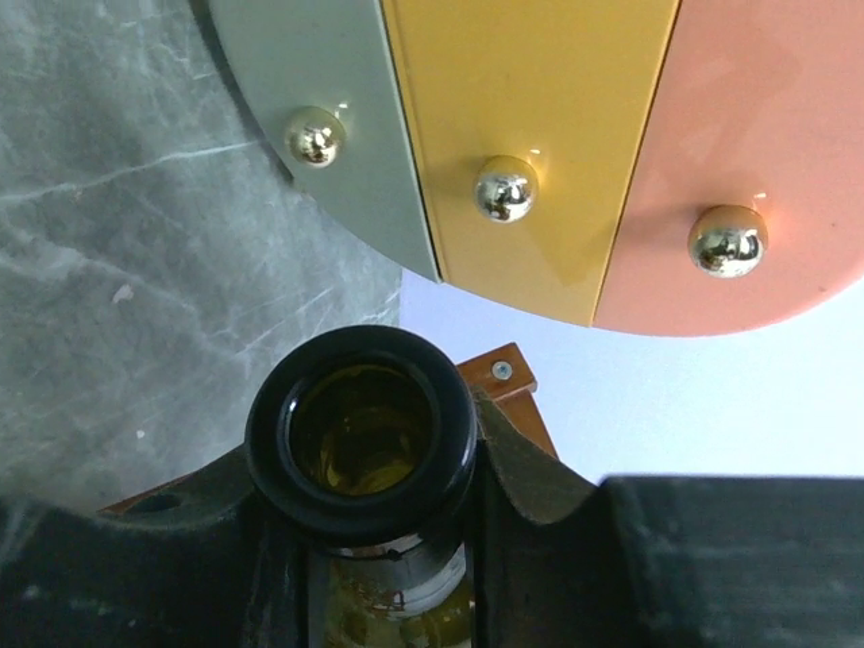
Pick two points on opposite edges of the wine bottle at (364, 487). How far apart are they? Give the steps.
Actual span ≈ 3.1 cm
Edge pixels: (257, 487), (469, 487)
Apparent span = 469 − 257 = 212 px
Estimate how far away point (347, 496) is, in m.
0.086
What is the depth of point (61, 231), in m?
0.206
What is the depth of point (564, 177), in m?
0.196
